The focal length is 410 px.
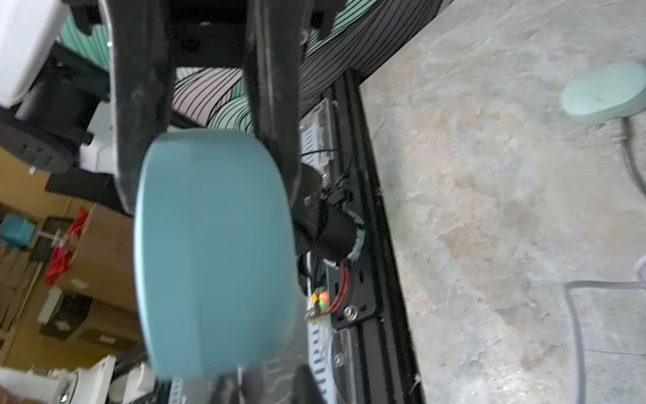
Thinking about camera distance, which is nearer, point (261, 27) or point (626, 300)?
point (261, 27)

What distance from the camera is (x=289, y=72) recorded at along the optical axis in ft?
0.29

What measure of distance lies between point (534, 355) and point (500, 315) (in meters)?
0.04

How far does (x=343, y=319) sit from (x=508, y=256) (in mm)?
189

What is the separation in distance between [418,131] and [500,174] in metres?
0.13

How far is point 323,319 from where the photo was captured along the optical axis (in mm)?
529

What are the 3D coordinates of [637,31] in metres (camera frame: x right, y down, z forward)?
(0.273, -0.143, 0.399)

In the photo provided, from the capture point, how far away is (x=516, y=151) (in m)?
0.44

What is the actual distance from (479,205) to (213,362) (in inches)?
16.52

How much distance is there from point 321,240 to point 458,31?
1.061 feet

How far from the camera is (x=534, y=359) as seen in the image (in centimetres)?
36.3

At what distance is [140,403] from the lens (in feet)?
2.54

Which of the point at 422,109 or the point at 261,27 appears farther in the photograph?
the point at 422,109

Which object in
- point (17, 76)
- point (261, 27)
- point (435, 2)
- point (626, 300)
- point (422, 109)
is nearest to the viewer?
point (261, 27)

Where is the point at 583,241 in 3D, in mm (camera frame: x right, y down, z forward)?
(201, 26, 368)

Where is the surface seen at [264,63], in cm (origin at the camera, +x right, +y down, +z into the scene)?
(-1.3, -2.9, 8.7)

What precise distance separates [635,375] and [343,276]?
0.893 feet

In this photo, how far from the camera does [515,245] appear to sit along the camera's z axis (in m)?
0.41

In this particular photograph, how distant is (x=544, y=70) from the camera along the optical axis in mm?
451

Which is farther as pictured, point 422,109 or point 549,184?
point 422,109

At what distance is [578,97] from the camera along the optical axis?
1.295 feet

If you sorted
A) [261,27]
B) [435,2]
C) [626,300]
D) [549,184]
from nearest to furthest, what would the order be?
[261,27], [626,300], [549,184], [435,2]

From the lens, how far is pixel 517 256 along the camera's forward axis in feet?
1.32
